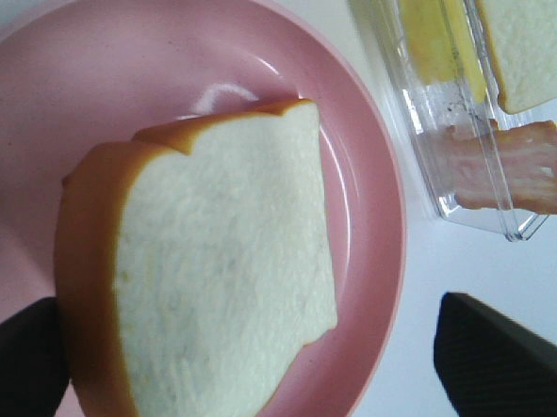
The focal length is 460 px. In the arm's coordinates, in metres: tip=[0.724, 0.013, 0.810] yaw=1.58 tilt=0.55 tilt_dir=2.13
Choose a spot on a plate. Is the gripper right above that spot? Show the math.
Plate: at (80, 74)
Where the gripper would land: (157, 266)
Gap right in the image ~ -0.029 m
Gap up in the image ~ 0.073 m
Image right, in the arm's axes = (cos(yaw), sin(yaw)) = (cos(1.58), sin(1.58)) = (-0.009, 1.000)
Image up, in the arm's axes = (-sin(yaw), cos(yaw)) = (-1.000, -0.009)
Move = gap right * image right + gap up * image up = -0.029 * (-0.009, 1.000) + 0.073 * (-1.000, -0.009) = (-0.073, -0.030) m
New position = tip + move = (0.724, 0.013) + (-0.073, -0.030) = (0.651, -0.017) m
Distance to move = sqrt((-0.073)**2 + (-0.030)**2) = 0.079 m
Lined up (within 0.02 m)? 0.079 >= 0.02, so no
